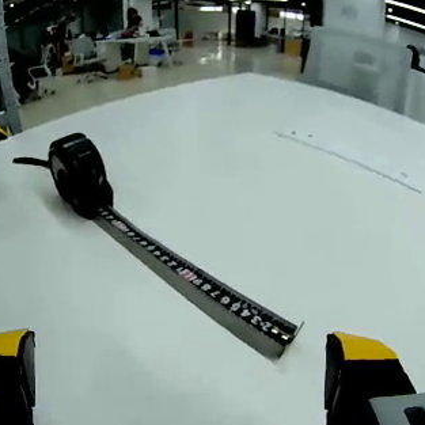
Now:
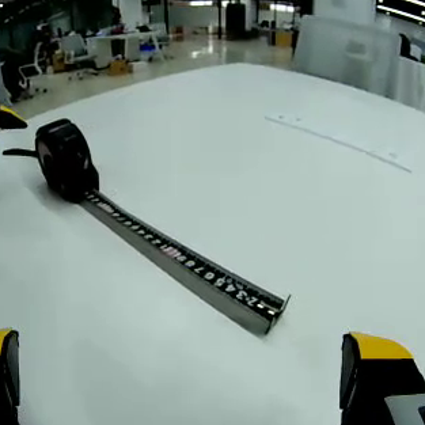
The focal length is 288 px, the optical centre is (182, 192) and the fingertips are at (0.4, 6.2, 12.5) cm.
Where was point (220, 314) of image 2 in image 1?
[234, 337]
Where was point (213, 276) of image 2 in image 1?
[229, 300]
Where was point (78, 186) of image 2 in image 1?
[92, 203]
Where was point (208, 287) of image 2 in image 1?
[223, 311]
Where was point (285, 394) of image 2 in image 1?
[295, 416]
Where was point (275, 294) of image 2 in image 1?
[288, 320]
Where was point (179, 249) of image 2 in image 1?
[196, 272]
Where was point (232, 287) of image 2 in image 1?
[247, 312]
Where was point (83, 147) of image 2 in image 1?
[98, 164]
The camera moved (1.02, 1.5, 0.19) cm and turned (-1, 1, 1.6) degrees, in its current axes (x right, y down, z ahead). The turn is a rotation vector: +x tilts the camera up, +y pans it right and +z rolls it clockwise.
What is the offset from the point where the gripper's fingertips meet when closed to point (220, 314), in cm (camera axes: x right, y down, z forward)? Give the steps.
Same point in image 1: (234, 337)
Lens distortion: too large to triangulate
Depth by eye ≈ 19.3 cm
Right of the camera ≈ 2.8 cm
Down from the camera ≈ 8.7 cm
Offset = (right, down, depth) − fingertips = (2.8, 8.7, 19.3) − (0.4, 6.2, 12.5) = (2.4, 2.5, 6.8) cm
Between the fingers? no
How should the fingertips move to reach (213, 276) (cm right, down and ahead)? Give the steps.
Same point in image 1: (229, 300)
Lens distortion: too large to triangulate
Depth by eye ≈ 21.0 cm
Right of the camera ≈ 2.4 cm
Down from the camera ≈ 6.3 cm
Offset = (right, down, depth) − fingertips = (2.4, 6.3, 21.0) − (0.4, 6.2, 12.5) = (2.0, 0.1, 8.5) cm
Between the fingers? no
